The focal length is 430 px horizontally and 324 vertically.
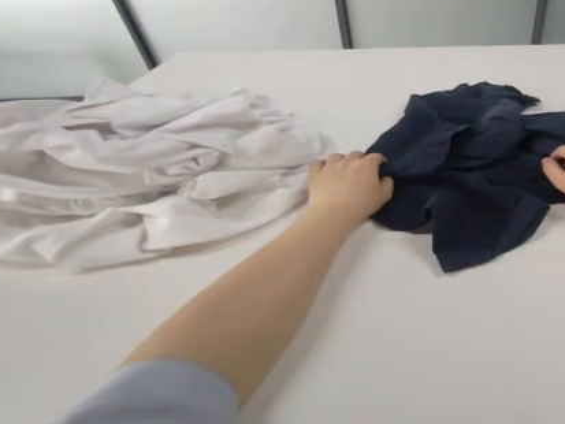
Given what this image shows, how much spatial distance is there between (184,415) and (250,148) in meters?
0.333

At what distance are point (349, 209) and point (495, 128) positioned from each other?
0.828 feet

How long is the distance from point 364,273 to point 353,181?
12.2 cm

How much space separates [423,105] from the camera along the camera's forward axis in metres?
0.640

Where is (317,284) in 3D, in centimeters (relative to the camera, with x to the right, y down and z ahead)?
(3.4, 8.5, 43.3)

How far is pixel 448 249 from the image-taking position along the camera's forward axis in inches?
16.48

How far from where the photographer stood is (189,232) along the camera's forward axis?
1.744 ft

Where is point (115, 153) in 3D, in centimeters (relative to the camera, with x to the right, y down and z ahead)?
(-15.7, -8.1, 49.9)

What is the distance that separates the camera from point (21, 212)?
0.614 meters

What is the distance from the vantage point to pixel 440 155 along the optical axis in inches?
20.29

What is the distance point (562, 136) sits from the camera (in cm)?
48.6

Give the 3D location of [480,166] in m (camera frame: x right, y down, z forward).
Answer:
(0.236, -0.064, 0.496)

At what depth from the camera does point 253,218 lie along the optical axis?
21.11 inches

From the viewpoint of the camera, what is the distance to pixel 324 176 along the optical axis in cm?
50.3

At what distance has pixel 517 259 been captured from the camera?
40.3cm

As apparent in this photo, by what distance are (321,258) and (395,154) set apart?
21.5 cm
